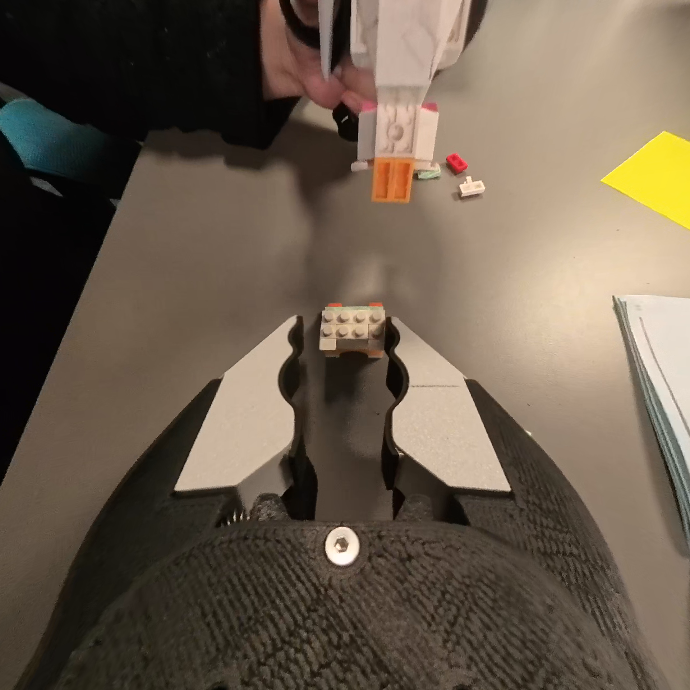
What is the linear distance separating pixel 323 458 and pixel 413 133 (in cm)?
14.8

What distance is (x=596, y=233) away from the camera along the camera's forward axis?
0.618 ft

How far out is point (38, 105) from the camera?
1.078ft

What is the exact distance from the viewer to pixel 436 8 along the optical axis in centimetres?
7.4

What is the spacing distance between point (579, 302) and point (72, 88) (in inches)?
16.54

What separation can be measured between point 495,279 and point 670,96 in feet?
0.793

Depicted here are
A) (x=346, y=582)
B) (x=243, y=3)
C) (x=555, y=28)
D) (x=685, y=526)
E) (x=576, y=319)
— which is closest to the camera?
(x=346, y=582)

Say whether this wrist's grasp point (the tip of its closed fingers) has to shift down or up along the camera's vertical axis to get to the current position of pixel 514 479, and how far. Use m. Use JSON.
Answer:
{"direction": "down", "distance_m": 0.043}

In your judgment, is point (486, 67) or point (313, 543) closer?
point (313, 543)

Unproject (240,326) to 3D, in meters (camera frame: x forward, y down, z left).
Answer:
(0.178, -0.011, 0.065)

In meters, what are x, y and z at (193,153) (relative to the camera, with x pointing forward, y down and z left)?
(0.248, -0.164, 0.129)

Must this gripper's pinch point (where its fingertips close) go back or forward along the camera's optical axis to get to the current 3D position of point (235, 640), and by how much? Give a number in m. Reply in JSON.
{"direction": "back", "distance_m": 0.113}

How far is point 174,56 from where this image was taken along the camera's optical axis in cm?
21.8

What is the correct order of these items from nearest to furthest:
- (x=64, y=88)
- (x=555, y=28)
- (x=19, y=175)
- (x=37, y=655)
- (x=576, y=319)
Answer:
(x=37, y=655)
(x=576, y=319)
(x=19, y=175)
(x=64, y=88)
(x=555, y=28)

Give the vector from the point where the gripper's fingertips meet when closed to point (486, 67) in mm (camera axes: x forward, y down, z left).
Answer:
(116, -245, -131)

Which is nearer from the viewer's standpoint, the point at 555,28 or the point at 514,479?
the point at 514,479

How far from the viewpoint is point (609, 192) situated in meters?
0.201

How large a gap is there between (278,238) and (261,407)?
15.5 cm

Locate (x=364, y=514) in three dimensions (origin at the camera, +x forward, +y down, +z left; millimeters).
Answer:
(135, 79, -9)

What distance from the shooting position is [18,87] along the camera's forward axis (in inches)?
9.92

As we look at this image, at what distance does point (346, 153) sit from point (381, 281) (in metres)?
0.128

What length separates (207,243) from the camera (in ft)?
0.679

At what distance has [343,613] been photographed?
1.68 inches

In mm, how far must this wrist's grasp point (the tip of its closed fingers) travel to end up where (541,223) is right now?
155

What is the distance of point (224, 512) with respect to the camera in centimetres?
5.9

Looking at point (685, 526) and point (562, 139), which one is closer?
point (685, 526)

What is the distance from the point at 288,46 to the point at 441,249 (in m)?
0.177
